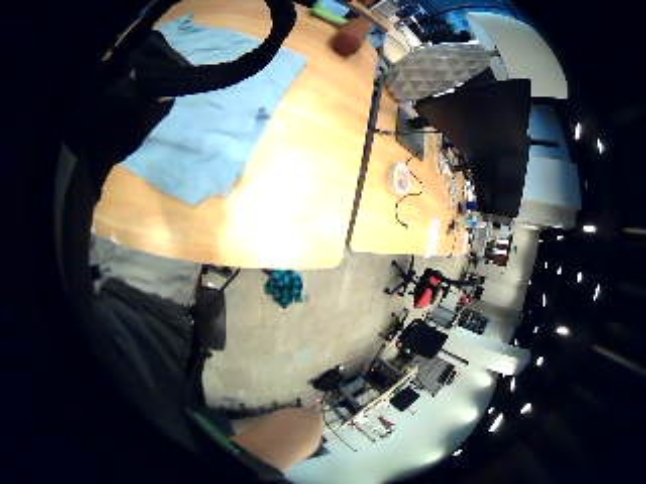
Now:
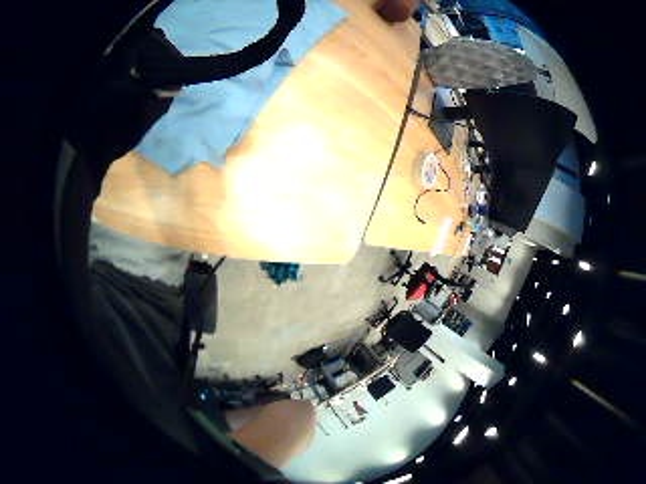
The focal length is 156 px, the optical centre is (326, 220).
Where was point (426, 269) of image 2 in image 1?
[430, 273]
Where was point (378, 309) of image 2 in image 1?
[390, 322]
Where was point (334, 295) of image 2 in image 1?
[341, 313]
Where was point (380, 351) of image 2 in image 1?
[399, 365]
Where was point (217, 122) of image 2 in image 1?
[222, 165]
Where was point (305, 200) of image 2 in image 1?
[293, 216]
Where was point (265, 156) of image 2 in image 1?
[259, 186]
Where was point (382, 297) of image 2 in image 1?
[392, 310]
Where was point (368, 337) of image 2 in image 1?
[384, 353]
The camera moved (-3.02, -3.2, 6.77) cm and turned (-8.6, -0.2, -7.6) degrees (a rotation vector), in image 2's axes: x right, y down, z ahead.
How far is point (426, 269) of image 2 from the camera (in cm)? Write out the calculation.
Match in image 1: (430, 273)
Lens distortion: too large to triangulate
Depth ≈ 148.3 cm
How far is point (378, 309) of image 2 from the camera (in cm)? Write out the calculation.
Match in image 1: (390, 322)
Lens distortion: too large to triangulate
Depth ≈ 213.1 cm
